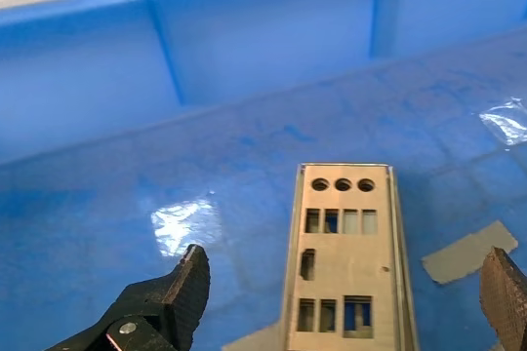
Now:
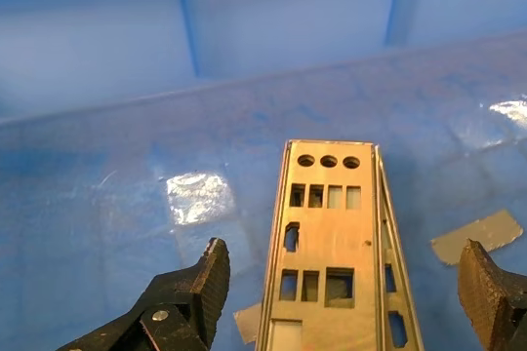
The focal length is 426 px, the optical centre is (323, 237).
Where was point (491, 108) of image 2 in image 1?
[481, 115]
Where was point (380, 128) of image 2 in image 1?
[367, 144]
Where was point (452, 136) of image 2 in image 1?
[441, 148]
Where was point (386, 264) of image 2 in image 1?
moved
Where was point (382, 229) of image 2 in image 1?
moved
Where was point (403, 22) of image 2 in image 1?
[386, 34]
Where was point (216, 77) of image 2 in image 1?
[200, 104]
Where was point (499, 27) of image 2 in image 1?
[486, 31]
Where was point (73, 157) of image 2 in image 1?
[62, 195]
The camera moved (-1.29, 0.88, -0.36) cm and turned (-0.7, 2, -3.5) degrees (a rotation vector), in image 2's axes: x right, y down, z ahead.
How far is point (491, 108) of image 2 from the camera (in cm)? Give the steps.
Match in image 1: (481, 115)
Lens distortion: small
Without the rotation = (481, 115) rotated by (0.7, -2, 3.5) degrees = (472, 120)
Disparity in x = 472 - 491 = -19 px
Pixels from centre = 472 - 323 = 149 px
Depth = (focal length * move right - pixels from centre * move ahead) / disparity = (426 * (-1.29) - 149 * (-0.36)) / (-19) = (-549.54 - (-53.64)) / (-19) = -495.9 / (-19) = 26.1 cm
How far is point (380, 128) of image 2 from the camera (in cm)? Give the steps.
Match in image 1: (367, 144)
Lens distortion: small
Without the rotation = (367, 144) rotated by (0.7, -2, 3.5) degrees = (358, 141)
Disparity in x = 358 - 380 = -22 px
Pixels from centre = 358 - 323 = 35 px
Depth = (focal length * move right - pixels from centre * move ahead) / disparity = (426 * (-1.29) - 35 * (-0.36)) / (-22) = (-549.54 - (-12.6)) / (-22) = -536.94 / (-22) = 24.4 cm
